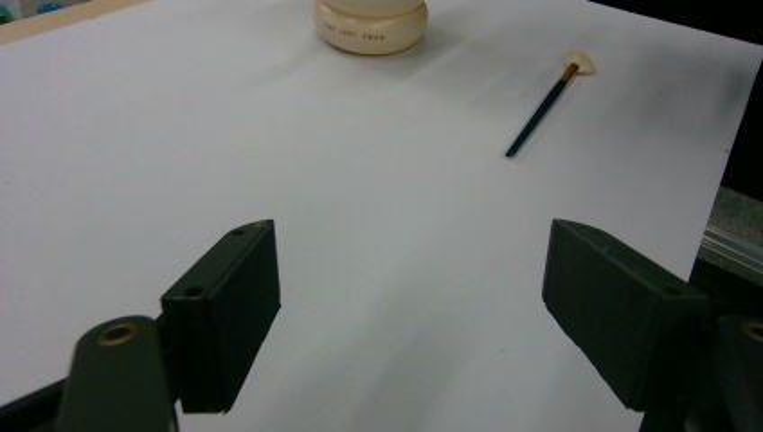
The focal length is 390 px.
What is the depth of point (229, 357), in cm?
7.2
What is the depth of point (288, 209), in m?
0.219
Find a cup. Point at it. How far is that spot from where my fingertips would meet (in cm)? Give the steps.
Where the fingertips would meet: pixel (414, 242), depth ~ 11.4 cm
Cup: pixel (371, 22), depth ~ 30.8 cm
Forward = object depth - fingertip depth = 30.8 - 11.4 = 19.4 cm
Right of the fingertips ~ -1.8 cm
Down from the fingertips ~ -16.1 cm
Distance = sqrt(forward**2 + right**2 + down**2) = sqrt(19.4**2 + (-1.8)**2 + (-16.1)**2) = 25.3 cm
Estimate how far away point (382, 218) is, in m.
0.221
